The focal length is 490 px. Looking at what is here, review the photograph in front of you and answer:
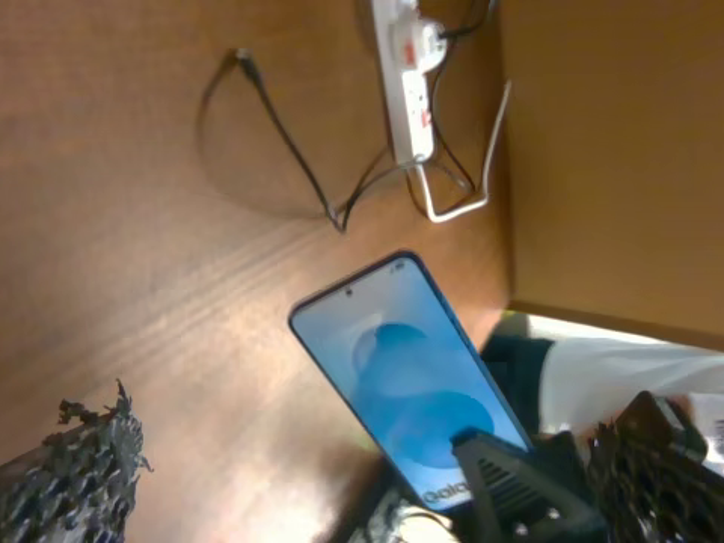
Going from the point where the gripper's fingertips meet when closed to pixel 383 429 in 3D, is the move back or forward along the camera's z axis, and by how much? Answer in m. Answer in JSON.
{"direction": "forward", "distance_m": 0.178}

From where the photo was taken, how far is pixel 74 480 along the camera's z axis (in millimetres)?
80

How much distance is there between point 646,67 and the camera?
2.368 feet

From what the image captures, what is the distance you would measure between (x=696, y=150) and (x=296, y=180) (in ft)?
2.097

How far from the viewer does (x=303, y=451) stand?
0.480 meters

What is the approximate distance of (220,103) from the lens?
363 millimetres

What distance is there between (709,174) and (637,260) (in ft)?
0.590

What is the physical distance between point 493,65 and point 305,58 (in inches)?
19.40

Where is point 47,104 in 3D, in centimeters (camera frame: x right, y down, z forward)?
(-17.1, -9.1, 26.8)

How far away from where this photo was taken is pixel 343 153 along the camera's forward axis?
19.26 inches

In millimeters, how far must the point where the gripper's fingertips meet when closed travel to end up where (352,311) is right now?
161

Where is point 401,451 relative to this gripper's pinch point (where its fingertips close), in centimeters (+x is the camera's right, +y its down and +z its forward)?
(2.1, 6.9, 18.2)

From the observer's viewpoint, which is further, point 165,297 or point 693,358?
point 693,358

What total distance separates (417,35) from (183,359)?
37.4 centimetres

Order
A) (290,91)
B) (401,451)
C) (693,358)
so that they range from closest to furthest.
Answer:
1. (401,451)
2. (290,91)
3. (693,358)

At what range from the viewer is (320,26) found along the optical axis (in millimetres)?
446

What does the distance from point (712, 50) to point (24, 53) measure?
80.4 centimetres

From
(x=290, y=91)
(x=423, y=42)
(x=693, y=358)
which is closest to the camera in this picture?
(x=290, y=91)

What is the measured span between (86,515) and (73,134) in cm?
25.7

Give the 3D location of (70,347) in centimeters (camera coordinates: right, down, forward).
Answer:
(-17.0, 4.5, 28.9)

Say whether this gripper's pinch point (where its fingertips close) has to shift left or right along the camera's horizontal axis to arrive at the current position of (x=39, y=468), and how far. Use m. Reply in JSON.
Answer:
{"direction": "left", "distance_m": 0.048}

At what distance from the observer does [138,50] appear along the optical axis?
0.308m

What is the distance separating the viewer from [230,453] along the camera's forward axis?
0.398m

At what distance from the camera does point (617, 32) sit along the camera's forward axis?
728 millimetres

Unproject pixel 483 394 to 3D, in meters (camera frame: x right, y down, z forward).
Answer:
(0.066, 0.066, 0.262)

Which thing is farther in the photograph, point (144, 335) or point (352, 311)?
point (144, 335)

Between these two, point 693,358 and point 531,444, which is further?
point 693,358
